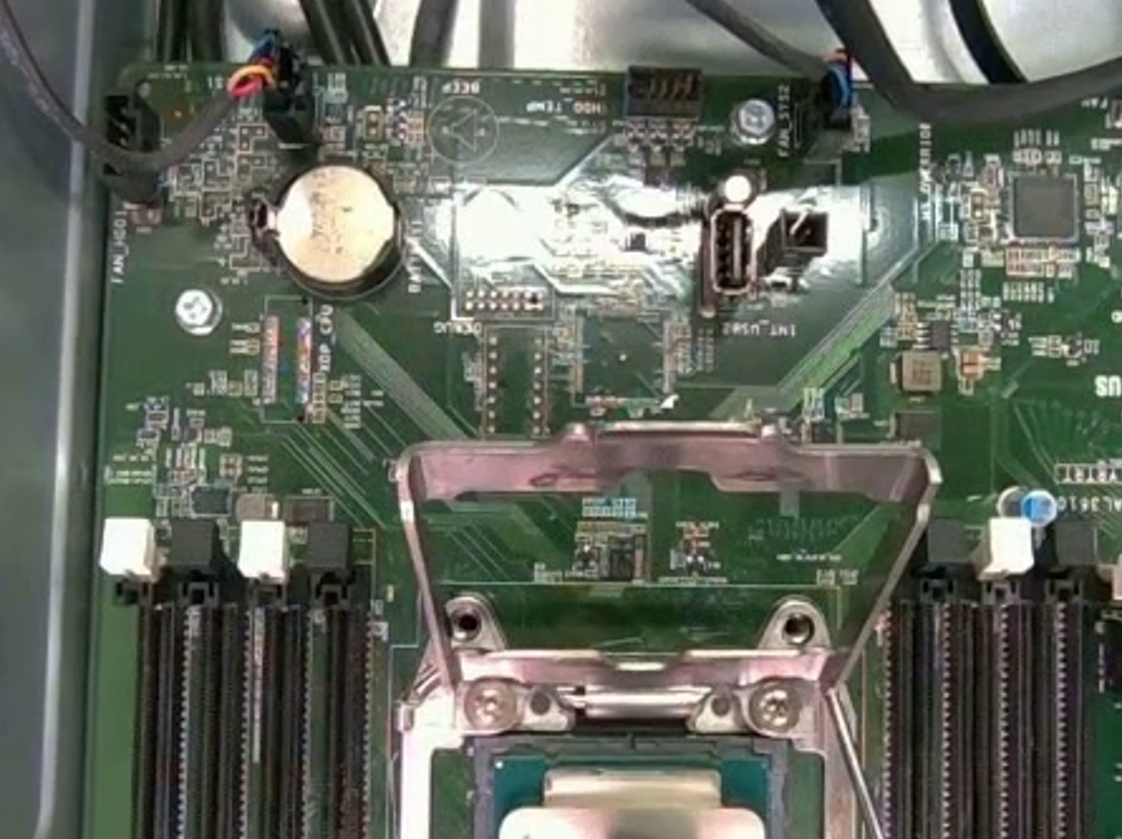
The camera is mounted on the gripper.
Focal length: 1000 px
how wide would u say the chip located at (1045, 212) is
Measure in centimeters. Round it. Number only.
1
What's the camera's distance to the green board located at (966, 316)? Measure in centimeters. Round it. Number only.
18
The chip located at (1045, 212) is how far from the camera? Measure in centimeters. Round it. Number only.
18
